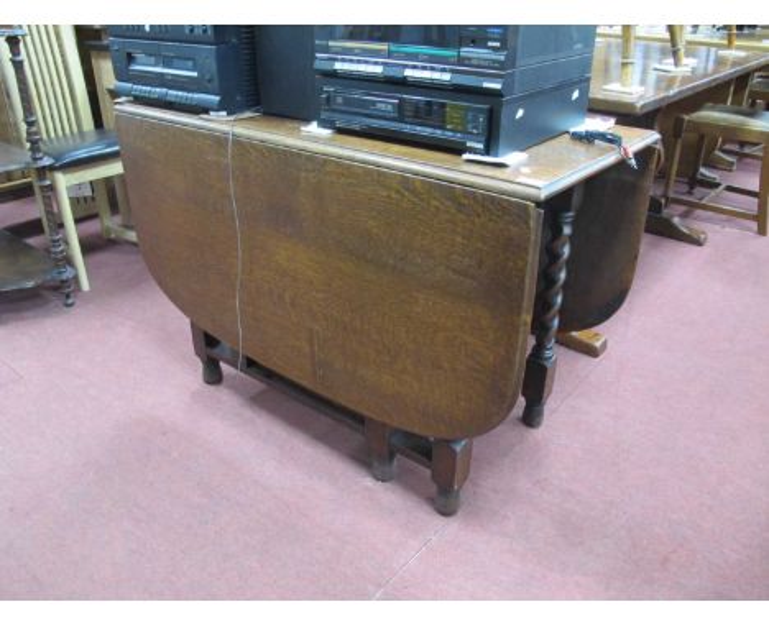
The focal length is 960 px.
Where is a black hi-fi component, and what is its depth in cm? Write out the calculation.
Pixel: (454, 82)
Edges: (319, 79), (589, 82)
Size in pixels = sqrt((589 - 319)**2 + (82 - 79)**2) = 270 px
Real size ~ 48.8 cm
Distance = focal length * real size / size in pixels = 960 * 48.8 / 270 = 173.5 cm
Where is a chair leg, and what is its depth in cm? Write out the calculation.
Pixel: (69, 228)
Edges: (56, 173), (86, 291)
Size in pixels = sqrt((86 - 56)**2 + (291 - 173)**2) = 122 px
Real size ~ 36.8 cm
Distance = focal length * real size / size in pixels = 960 * 36.8 / 122 = 289.6 cm
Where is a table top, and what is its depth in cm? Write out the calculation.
Pixel: (426, 161)
Edges: (115, 112), (653, 141)
Size in pixels = sqrt((653 - 115)**2 + (141 - 112)**2) = 539 px
Real size ~ 97.6 cm
Distance = focal length * real size / size in pixels = 960 * 97.6 / 539 = 173.8 cm
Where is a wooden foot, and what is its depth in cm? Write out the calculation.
Pixel: (451, 471)
Edges: (446, 514), (454, 440)
Size in pixels = sqrt((454 - 446)**2 + (514 - 440)**2) = 74 px
Real size ~ 15.3 cm
Distance = focal length * real size / size in pixels = 960 * 15.3 / 74 = 198.5 cm
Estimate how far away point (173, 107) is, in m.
2.100
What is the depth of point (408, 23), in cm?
169.1
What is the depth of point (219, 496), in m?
2.087
